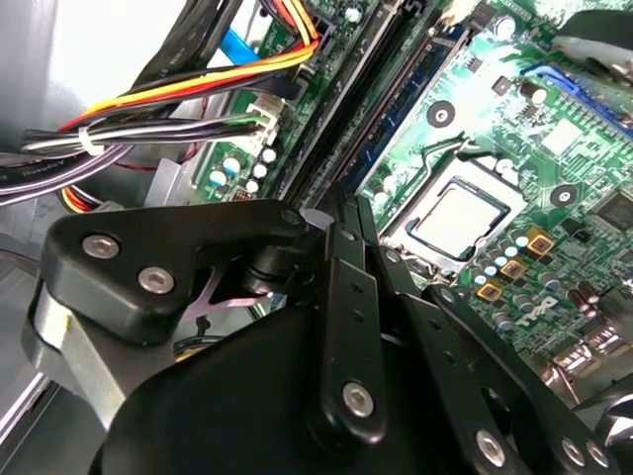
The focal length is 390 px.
The distance separating the surface at <329, 301> and the surface at <174, 452> is roughly 0.044 m.
The distance separating the surface at <466, 34> and the surface at <219, 362> is roughly 0.142 m.
The distance separating the surface at <386, 75> and the surface at <339, 457> is roughly 0.142 m.
When the surface at <219, 362> and the surface at <386, 75> are compared by camera distance, the farther is the surface at <386, 75>.
The additional distance from the camera to the surface at <329, 301>, beyond the surface at <339, 457>, is 0.025 m.
The z-distance from the camera to the surface at <466, 34> is 0.144 m.
The surface at <174, 452> has a depth from the camera of 0.052 m.
The distance from the camera to the surface at <483, 128> comes out to 0.172 m.
